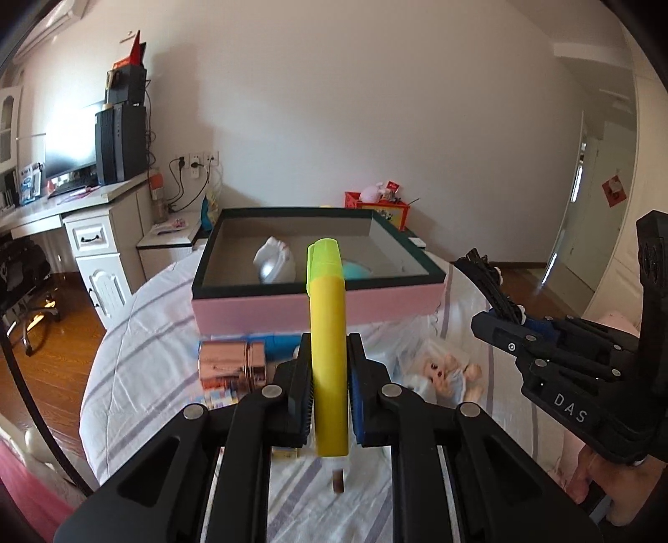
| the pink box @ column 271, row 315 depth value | 24.5 cm |
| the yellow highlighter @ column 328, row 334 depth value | 9.2 cm |
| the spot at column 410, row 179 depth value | 149.7 cm |
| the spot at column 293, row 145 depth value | 124.7 cm |
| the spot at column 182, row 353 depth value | 21.0 cm |
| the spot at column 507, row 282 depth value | 203.6 cm |
